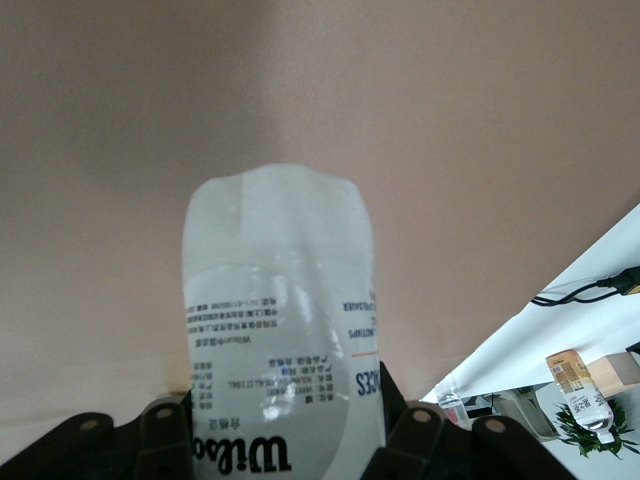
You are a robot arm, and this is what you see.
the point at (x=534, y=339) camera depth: 89.1 centimeters
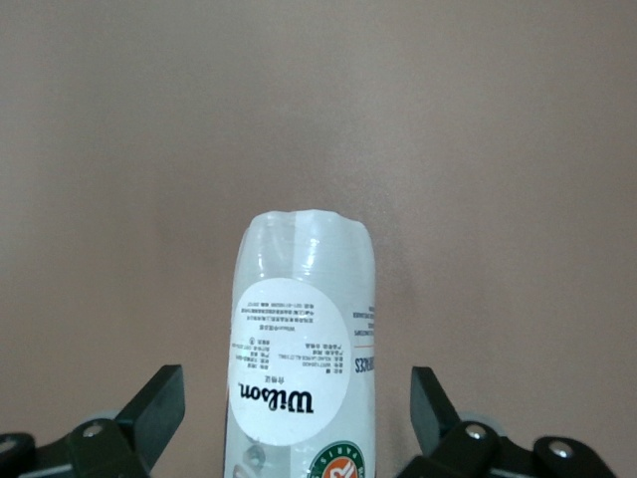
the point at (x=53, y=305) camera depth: 25.9 centimeters
